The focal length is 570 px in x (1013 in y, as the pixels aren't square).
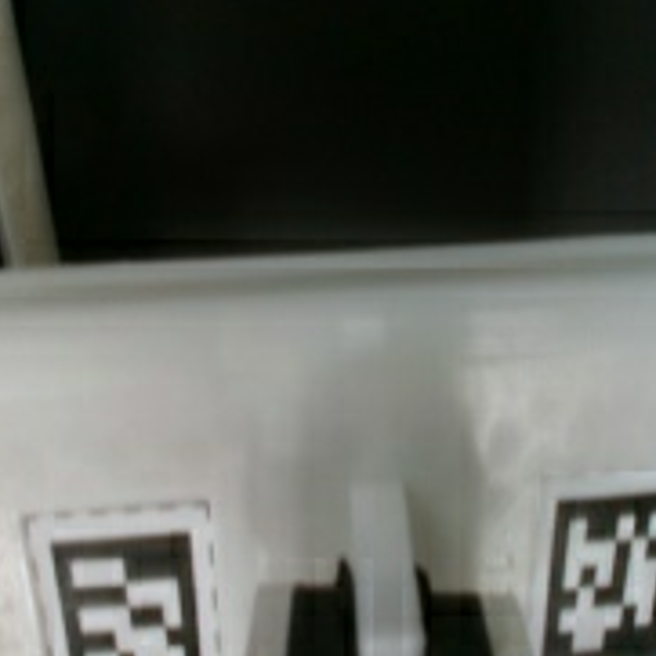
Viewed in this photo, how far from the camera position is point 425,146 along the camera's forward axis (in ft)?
0.446

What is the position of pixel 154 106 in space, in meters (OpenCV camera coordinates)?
(-0.040, -0.029, 0.135)

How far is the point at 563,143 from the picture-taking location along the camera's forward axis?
135 millimetres

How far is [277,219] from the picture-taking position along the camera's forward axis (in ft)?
0.467

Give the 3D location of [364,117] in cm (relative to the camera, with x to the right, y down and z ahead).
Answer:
(0.9, -2.8, 13.4)

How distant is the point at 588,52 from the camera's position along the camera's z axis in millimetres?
128

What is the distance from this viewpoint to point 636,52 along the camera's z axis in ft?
0.420

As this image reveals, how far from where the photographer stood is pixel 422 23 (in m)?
0.128

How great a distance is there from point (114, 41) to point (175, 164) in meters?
0.020

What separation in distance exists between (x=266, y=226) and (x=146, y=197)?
0.029m

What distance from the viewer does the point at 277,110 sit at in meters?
0.135

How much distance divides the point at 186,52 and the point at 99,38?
19mm

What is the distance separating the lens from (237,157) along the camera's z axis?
138mm

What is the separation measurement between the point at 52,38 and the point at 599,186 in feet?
0.424

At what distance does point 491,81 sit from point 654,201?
4.5cm

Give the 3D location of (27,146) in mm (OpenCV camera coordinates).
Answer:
(-68, -23, 134)

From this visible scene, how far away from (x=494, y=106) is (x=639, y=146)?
0.035 metres

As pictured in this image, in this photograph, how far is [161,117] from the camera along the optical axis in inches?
5.34
